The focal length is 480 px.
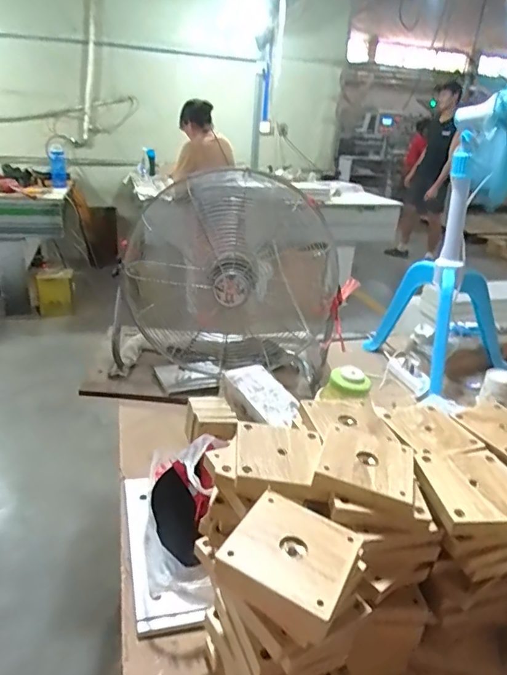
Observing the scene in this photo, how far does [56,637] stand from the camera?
142.5 cm

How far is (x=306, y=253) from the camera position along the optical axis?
2454mm

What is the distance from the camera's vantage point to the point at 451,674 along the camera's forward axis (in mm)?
478

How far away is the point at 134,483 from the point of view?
2.770ft

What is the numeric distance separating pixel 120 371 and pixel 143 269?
0.256 m

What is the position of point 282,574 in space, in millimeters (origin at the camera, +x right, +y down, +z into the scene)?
(19, 157, 318)

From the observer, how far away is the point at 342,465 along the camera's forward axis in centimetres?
40.9

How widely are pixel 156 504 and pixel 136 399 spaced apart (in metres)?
0.419

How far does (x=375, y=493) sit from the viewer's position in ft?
1.274

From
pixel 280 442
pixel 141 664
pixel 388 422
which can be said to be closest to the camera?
pixel 280 442

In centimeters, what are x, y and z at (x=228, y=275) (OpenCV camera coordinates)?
(-5.4, -13.5, 103.3)

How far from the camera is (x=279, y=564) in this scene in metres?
0.325

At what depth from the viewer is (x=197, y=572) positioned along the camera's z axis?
2.158ft

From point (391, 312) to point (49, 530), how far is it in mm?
1481

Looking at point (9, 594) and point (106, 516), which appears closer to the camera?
point (9, 594)

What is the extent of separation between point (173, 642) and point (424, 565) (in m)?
0.382

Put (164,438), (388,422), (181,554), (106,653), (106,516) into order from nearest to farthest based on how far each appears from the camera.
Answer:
(388,422)
(181,554)
(164,438)
(106,653)
(106,516)

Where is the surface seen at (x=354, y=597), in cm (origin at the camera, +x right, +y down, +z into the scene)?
(7.8, 20.1, 37.1)

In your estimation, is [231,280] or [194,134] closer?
[231,280]

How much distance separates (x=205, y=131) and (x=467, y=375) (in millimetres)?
1987

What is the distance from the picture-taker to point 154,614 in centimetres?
64.5

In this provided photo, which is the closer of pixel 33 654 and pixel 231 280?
pixel 231 280

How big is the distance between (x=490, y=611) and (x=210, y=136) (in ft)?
8.809
